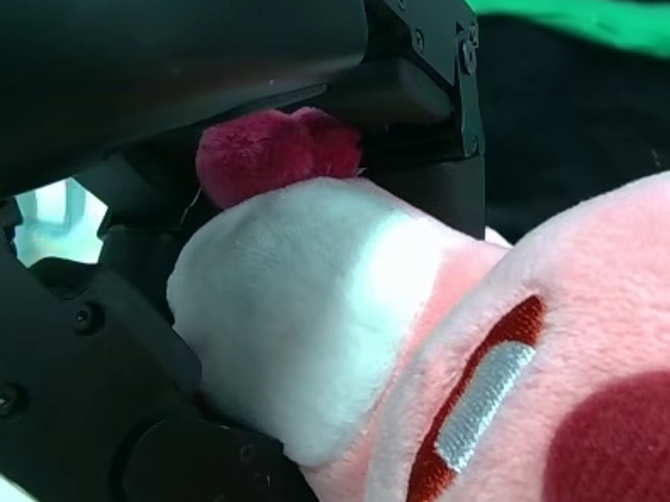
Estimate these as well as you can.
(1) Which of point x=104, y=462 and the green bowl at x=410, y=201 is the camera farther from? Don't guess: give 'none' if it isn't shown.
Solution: none
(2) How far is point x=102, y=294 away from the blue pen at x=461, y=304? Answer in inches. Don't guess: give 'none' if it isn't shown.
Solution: none
